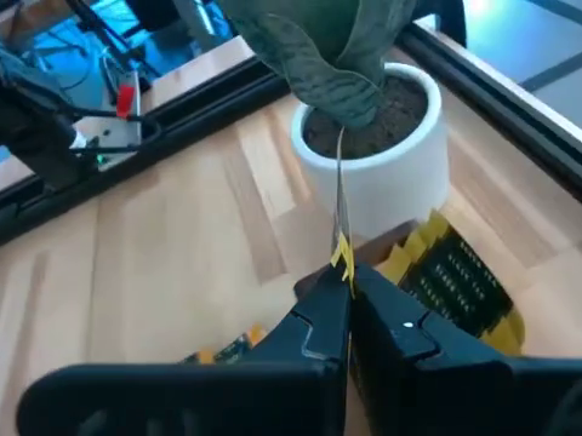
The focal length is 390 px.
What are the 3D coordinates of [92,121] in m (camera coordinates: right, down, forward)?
(-0.221, -0.108, 0.456)

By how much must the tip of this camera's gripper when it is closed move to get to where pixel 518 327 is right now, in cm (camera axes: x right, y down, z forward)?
(6.7, 2.3, 3.4)

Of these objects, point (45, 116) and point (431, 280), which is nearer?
point (431, 280)

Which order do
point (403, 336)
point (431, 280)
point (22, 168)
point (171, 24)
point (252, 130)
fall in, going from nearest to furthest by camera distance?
point (403, 336)
point (431, 280)
point (252, 130)
point (22, 168)
point (171, 24)

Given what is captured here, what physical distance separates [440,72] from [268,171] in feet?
0.567

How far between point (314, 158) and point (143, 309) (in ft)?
0.605

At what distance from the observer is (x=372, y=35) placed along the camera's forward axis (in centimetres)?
17.3

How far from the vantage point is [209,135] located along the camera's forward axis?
42.2cm

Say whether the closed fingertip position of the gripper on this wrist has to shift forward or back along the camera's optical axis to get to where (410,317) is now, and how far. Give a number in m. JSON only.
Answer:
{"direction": "back", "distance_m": 0.036}

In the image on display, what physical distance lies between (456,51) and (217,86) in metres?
0.248

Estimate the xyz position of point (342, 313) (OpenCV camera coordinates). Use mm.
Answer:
(10, 18, 74)

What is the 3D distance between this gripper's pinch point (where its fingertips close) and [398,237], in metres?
0.087

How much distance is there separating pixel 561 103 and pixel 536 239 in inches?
53.53

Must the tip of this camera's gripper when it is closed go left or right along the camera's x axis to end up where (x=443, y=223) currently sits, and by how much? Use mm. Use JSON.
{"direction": "right", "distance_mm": 51}

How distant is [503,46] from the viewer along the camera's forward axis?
5.069 ft

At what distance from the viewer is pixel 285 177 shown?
341mm

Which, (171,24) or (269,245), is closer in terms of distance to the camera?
(269,245)

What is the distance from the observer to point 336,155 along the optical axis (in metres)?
0.231

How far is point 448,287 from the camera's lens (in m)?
0.162

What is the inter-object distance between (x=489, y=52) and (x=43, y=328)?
1760mm

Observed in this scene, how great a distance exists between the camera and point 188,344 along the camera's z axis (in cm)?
27.7

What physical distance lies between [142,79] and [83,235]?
0.795ft

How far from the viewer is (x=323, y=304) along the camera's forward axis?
78 mm

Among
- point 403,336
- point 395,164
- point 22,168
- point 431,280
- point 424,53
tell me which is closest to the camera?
point 403,336

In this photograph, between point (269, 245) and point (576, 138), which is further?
point (269, 245)

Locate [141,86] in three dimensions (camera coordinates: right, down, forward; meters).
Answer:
(-0.197, -0.174, 0.534)

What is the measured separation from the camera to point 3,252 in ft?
1.432
